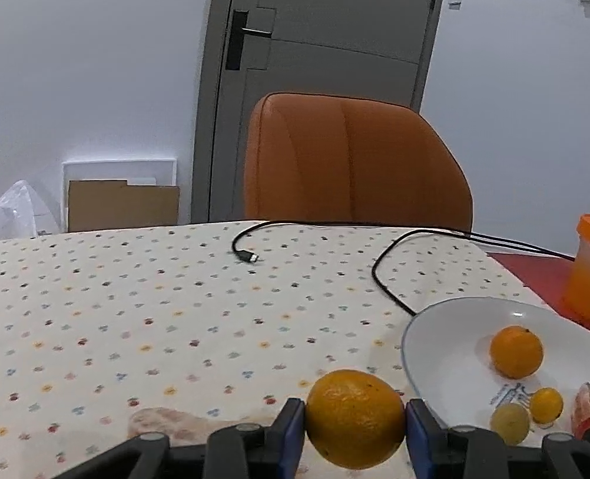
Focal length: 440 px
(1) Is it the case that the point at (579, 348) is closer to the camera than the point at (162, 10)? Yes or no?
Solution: yes
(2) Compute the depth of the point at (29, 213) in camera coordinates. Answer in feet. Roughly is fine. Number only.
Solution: 4
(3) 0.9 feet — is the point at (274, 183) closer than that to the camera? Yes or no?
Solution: no
